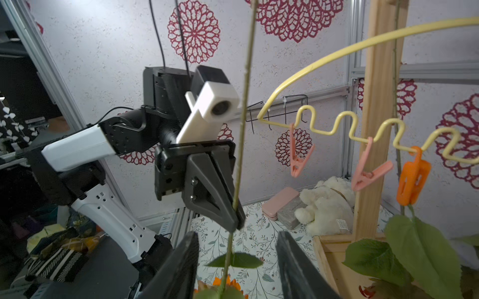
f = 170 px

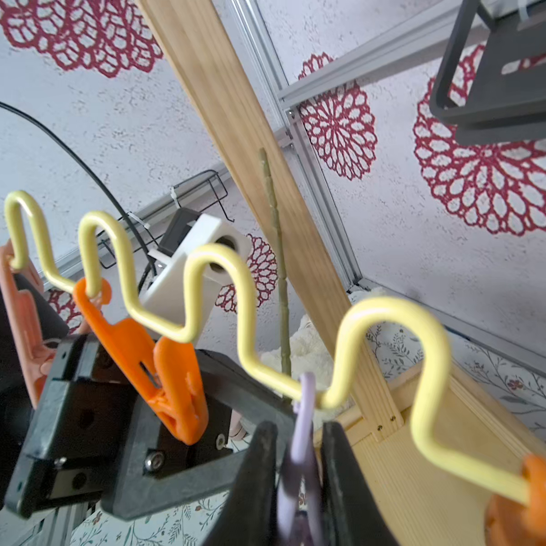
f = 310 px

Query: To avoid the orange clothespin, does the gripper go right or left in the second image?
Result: right
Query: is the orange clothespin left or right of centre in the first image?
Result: right
